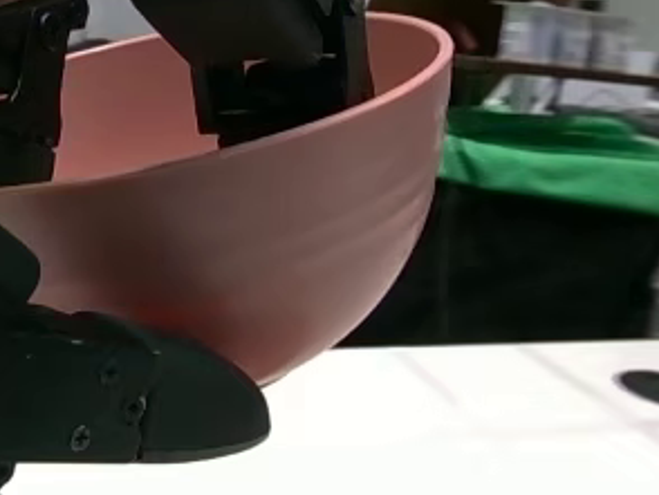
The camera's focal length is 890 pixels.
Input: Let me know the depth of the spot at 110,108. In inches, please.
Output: approximately 9.2 inches
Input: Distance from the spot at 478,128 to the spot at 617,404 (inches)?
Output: approximately 23.0 inches
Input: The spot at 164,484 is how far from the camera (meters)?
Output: approximately 0.380 meters
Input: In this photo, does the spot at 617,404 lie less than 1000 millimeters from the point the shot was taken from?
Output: yes
